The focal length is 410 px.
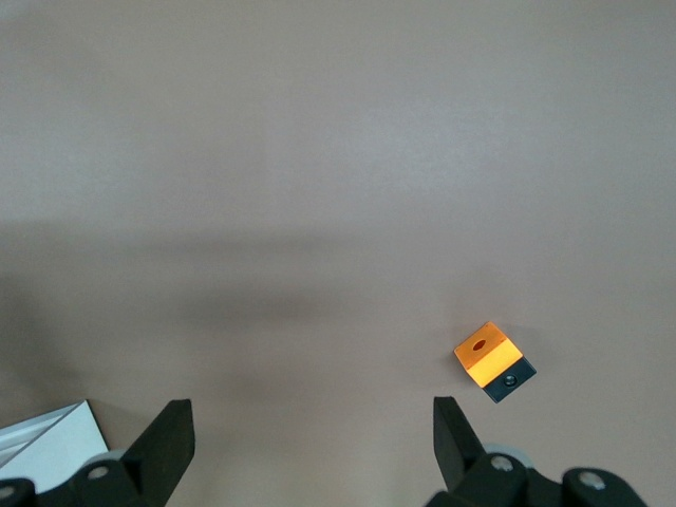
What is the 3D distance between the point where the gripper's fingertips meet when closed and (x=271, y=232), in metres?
0.457

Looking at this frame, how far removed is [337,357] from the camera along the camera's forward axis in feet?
2.071

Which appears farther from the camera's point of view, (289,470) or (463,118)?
(289,470)

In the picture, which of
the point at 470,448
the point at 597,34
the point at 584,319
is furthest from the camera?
the point at 584,319

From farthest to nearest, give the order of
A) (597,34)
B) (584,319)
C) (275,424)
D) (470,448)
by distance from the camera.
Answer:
1. (275,424)
2. (584,319)
3. (597,34)
4. (470,448)

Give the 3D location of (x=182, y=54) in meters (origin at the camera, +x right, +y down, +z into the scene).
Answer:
(-0.220, -0.279, 0.563)

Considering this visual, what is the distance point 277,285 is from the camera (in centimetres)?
61.5

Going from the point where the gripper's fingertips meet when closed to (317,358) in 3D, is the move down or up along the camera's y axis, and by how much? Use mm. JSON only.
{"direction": "down", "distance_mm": 100}

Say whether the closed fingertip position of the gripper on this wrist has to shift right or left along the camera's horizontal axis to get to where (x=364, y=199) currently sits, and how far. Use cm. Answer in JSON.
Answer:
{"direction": "right", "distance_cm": 4.6}

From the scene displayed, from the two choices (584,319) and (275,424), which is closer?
(584,319)

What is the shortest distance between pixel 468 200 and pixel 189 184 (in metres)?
0.404

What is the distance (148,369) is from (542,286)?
618 mm

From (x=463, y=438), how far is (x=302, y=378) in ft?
1.789

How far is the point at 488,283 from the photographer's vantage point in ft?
1.978

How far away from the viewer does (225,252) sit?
60.9cm

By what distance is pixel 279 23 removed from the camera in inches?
21.72

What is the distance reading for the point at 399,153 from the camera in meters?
0.577

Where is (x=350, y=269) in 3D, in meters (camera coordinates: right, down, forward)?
(0.014, 0.022, 0.607)

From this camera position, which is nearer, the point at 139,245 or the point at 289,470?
the point at 139,245

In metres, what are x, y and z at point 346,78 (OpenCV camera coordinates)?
(0.009, -0.243, 0.561)

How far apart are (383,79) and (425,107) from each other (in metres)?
0.068

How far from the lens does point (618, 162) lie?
56.8 centimetres

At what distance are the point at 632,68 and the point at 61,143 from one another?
805mm

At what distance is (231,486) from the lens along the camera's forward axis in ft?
2.221

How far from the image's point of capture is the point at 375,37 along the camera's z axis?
551 mm

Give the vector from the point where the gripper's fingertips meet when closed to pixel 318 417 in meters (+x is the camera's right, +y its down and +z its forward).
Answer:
(-0.024, 0.200, 0.486)

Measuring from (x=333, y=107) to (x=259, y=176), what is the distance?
143 mm
